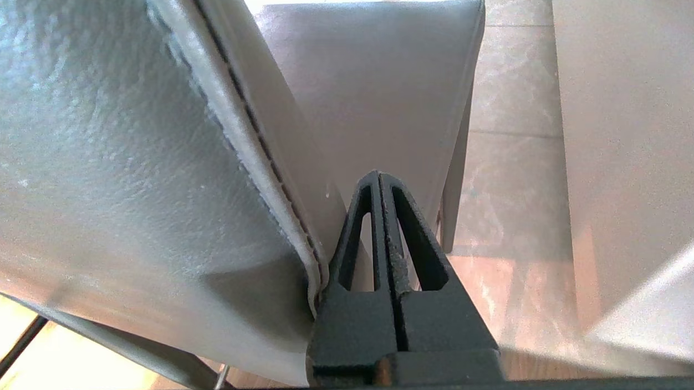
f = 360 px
(1) I'm trying to figure out if the spot at column 537, row 97 or the spot at column 491, row 176 is closer to the camera. Which? Reply in plain English.
Solution: The spot at column 491, row 176 is nearer the lens.
(2) checking depth order, the spot at column 569, row 139 or the spot at column 590, row 291 nearer the camera? Reply in plain English.
Solution: That would be the spot at column 590, row 291.
(3) Depth of the spot at column 552, row 47 from the viewer? Answer in inches. No need to be exact. Reply in plain English.
Solution: That's 48 inches.
(4) How far away from the viewer does the spot at column 542, row 352 sit? Answer in inches. No need to be exact. Reply in plain English.
Solution: Close to 26 inches.
(5) Estimate the camera's range to the spot at column 541, row 220. Answer in inches. No need to be exact. Reply in plain English.
Solution: The spot at column 541, row 220 sits about 32 inches away.
